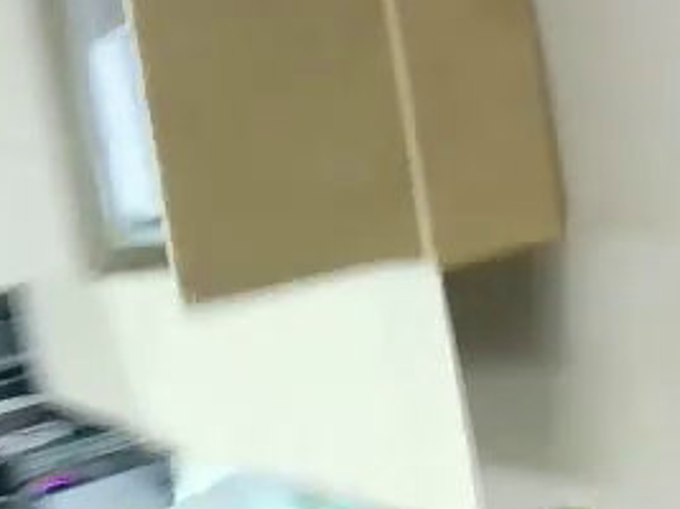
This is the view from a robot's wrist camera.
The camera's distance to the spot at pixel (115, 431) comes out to 252 cm.
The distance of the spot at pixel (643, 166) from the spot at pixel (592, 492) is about 18 cm.
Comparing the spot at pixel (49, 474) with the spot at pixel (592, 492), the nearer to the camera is the spot at pixel (592, 492).
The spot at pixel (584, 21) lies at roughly 42 cm from the camera.
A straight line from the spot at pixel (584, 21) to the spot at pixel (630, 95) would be 4 cm long.
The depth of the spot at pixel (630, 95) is 41 cm.
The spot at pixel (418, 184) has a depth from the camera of 38 cm.
